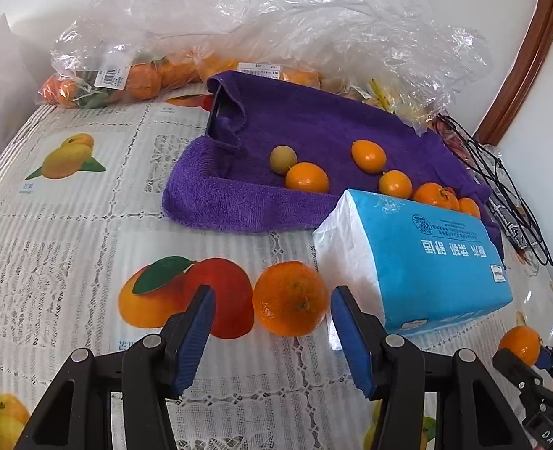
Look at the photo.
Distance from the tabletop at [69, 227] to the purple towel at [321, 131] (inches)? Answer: 10.9 in
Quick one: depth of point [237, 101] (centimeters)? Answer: 24.8 cm
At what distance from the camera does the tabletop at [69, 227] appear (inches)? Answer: 5.5 in
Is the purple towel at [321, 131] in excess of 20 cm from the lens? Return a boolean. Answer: true
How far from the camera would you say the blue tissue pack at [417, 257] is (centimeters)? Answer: 12.5 cm
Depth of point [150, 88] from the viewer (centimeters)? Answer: 24.7 cm
